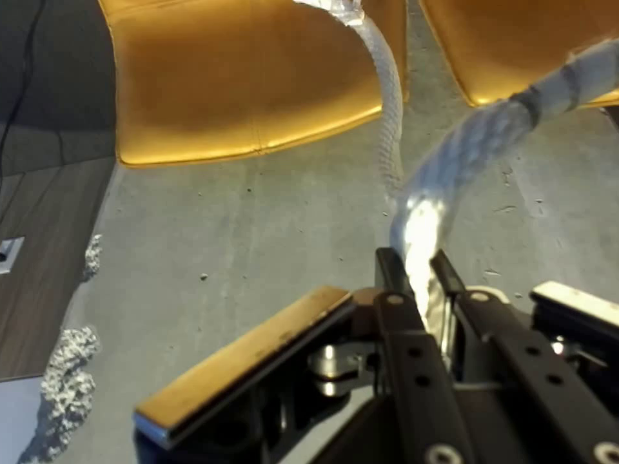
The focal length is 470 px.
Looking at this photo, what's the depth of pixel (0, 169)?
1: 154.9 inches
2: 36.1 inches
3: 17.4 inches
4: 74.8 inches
4
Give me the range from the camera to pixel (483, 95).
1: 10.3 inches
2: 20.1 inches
2
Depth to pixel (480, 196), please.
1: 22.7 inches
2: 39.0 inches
1
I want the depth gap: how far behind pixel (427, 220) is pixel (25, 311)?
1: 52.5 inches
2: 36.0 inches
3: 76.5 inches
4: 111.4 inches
1
